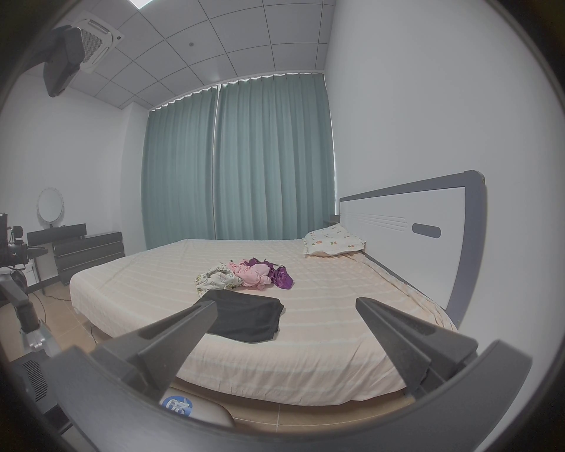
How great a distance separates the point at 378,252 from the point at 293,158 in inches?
62.13

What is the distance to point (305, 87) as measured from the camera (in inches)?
68.55

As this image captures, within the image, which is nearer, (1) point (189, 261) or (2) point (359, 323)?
(2) point (359, 323)

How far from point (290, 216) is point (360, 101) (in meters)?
1.49

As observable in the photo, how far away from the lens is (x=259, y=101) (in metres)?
1.83

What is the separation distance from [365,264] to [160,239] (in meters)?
2.99

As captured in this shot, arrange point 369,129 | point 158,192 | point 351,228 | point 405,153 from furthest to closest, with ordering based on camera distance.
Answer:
point 158,192
point 351,228
point 369,129
point 405,153

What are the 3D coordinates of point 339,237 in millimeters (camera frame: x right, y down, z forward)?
(442, 79, 1130)

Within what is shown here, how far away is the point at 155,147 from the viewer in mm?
2042

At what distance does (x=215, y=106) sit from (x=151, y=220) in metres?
2.21

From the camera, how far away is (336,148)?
1.73 metres

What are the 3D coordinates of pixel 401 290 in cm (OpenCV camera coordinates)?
(50.4, 26.7, 51.4)

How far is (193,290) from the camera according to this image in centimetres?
61.1

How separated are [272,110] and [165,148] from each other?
1.88m

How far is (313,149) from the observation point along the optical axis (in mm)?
1875

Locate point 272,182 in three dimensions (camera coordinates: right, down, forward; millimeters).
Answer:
(-129, -582, 1974)

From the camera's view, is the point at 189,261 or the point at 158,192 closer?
the point at 189,261

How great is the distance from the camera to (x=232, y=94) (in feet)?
6.02

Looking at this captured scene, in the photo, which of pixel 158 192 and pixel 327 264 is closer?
pixel 327 264

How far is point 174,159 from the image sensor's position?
6.701 feet

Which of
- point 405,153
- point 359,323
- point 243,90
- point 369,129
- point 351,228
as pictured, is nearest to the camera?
point 359,323

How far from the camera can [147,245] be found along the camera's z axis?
2.30 m

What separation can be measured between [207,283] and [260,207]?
151.9 centimetres
